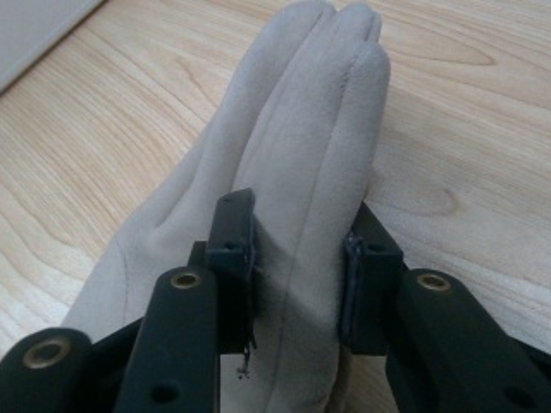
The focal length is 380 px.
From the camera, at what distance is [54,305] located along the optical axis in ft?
0.434

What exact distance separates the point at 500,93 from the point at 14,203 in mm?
203

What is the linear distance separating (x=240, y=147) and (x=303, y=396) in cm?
7.8

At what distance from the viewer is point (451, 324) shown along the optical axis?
2.38 inches

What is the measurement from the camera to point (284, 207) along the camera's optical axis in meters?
0.087

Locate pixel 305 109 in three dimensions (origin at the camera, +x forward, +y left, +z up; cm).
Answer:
(8.9, -0.7, 2.3)

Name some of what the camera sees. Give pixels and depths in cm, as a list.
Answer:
- glove [309,129]: 8.8 cm

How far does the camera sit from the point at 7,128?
177mm

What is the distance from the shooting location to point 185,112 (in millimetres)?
164

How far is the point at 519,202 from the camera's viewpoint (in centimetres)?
12.6

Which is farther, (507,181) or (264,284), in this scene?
(507,181)

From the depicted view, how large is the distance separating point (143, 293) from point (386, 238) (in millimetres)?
75

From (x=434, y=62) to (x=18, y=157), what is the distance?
190mm

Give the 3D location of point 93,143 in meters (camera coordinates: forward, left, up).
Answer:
(0.164, 0.083, 0.029)

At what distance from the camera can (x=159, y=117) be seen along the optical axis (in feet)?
0.541

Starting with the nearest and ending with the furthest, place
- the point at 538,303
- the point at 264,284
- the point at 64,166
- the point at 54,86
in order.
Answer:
the point at 264,284, the point at 538,303, the point at 64,166, the point at 54,86

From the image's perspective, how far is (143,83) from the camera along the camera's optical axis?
17.6 cm

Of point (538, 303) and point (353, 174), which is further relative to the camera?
point (538, 303)
